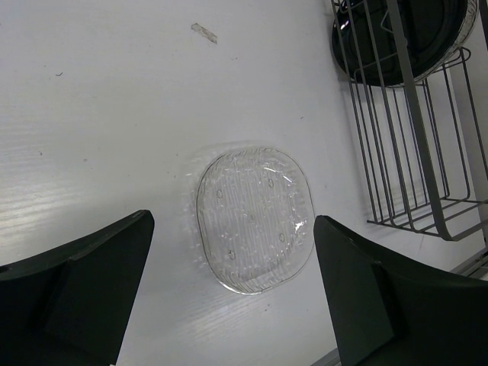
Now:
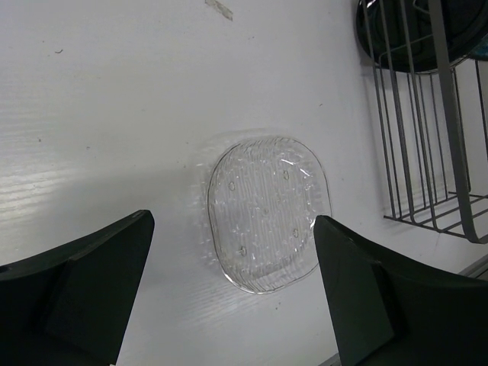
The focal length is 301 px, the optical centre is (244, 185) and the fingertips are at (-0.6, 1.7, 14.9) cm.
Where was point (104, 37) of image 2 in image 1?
[99, 60]
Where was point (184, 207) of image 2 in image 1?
[175, 214]
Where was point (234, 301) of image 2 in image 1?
[224, 303]
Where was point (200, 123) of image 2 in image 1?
[189, 136]
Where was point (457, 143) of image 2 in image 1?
[427, 153]
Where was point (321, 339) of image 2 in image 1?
[312, 340]
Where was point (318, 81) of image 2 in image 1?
[298, 96]
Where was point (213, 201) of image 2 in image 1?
[202, 207]
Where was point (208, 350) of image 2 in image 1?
[201, 350]
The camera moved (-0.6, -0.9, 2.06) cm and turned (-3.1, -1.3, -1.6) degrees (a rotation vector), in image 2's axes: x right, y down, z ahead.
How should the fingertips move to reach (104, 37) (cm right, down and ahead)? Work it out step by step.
Same point in image 1: (99, 60)
Lens distortion: small
Corrected for the turn = (99, 60) rotated by (3.1, 1.3, 1.6) degrees = (108, 38)
Shift in x = 108 − 104 = 4 px, too small to triangulate
Depth by eye ≈ 22.9 cm
Right of the camera ≈ -10.8 cm
Down from the camera ≈ -11.4 cm
Offset = (right, down, depth) − fingertips = (-10.8, -11.4, 22.9) − (-0.6, 1.7, 14.9) = (-10.2, -13.1, 8.0) cm
Is that point where the fingertips would close? no
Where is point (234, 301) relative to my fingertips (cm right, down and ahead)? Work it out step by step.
Same point in image 1: (224, 303)
Lens distortion: small
Corrected for the turn = (224, 303) rotated by (3.1, 1.3, 1.6) degrees = (228, 284)
Shift in y = 284 − 301 = -17 px
Pixels from centre = 284 − 185 = 99 px
Depth = (focal length × move down − pixels from centre × move ahead) / shift = (301 × (-0.9) − 99 × 2.06) / (-17) = (-270.9 − 203.94) / (-17) = -474.84 / (-17) = 27.9 cm
Right of the camera = (x − centre x) × depth / focal length = (234 − 244) × 27.9 / 301 = -0.9 cm
Down from the camera = (y − centre y) × depth / focal length = (301 − 185) × 27.9 / 301 = 10.8 cm
Offset = (right, down, depth) − fingertips = (-0.9, 10.8, 27.9) − (-0.6, 1.7, 14.9) = (-0.3, 9.1, 13.0) cm
Is that point where the fingertips would close? no
